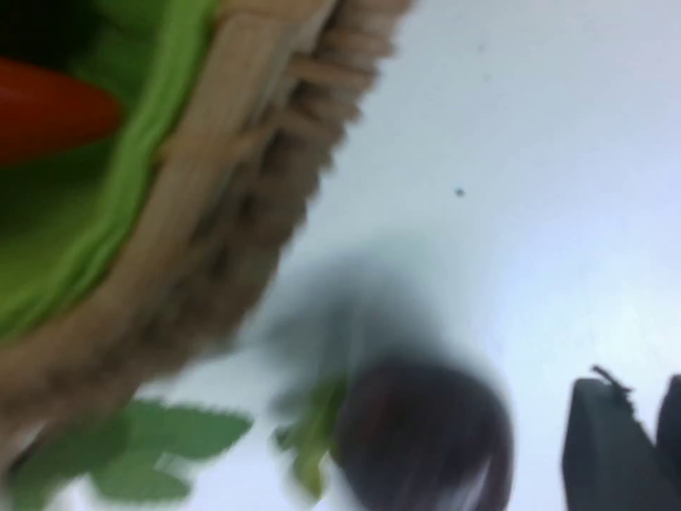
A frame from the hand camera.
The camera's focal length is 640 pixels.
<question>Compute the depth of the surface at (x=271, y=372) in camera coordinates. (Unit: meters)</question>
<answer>0.211 m</answer>
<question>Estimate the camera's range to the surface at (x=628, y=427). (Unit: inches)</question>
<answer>3.7 in</answer>
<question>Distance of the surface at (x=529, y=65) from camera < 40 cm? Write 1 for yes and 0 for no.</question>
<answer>1</answer>
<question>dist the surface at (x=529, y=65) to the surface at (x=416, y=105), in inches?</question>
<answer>1.5 in</answer>
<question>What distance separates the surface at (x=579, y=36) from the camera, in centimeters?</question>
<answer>20.1 cm</answer>
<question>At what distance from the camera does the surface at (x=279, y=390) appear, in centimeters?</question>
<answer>21.4 cm</answer>
